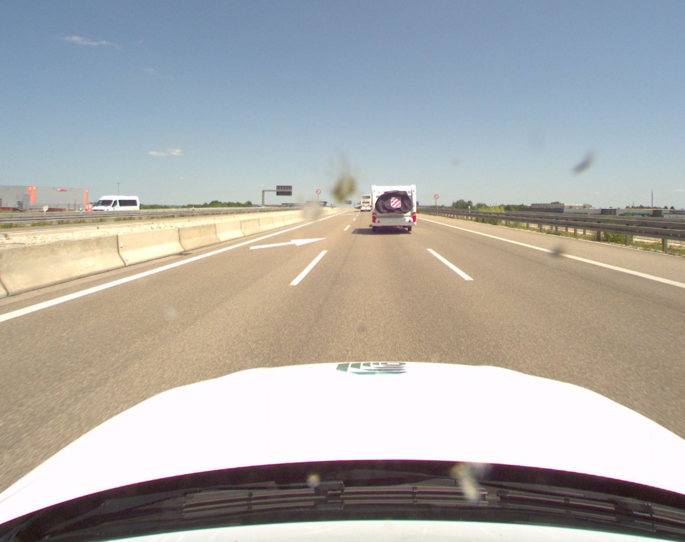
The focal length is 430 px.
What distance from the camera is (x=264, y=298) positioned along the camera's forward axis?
7.32 m

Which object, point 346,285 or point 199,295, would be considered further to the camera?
point 346,285

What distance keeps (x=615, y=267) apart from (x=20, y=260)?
12.4 m

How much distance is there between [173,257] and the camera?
13119 millimetres

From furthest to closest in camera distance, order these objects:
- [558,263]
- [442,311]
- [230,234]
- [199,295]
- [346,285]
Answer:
[230,234]
[558,263]
[346,285]
[199,295]
[442,311]

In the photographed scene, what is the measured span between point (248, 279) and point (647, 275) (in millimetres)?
8239

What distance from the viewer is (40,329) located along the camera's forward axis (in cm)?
570

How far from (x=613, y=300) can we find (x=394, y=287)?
11.5 ft

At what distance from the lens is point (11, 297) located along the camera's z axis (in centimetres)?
779

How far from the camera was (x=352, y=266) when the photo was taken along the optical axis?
10.6 metres

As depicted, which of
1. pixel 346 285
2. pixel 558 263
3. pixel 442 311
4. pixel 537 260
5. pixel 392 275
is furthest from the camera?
pixel 537 260

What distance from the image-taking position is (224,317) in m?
6.19

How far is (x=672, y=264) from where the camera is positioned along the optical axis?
10.1 m

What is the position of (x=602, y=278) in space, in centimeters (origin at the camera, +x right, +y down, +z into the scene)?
(525, 14, 844)

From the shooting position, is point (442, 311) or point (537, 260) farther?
point (537, 260)

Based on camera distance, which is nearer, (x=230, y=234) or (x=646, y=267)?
(x=646, y=267)

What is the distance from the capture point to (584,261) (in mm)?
10877

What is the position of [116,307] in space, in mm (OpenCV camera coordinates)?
(-3436, 517, 6899)

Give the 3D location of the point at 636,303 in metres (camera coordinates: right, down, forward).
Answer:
(4.42, 0.47, 6.32)

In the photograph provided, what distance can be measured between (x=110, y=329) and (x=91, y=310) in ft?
3.91

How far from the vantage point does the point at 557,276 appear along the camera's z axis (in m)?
8.72

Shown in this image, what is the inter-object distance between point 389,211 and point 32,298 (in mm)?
14804

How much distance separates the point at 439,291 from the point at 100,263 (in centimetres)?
797
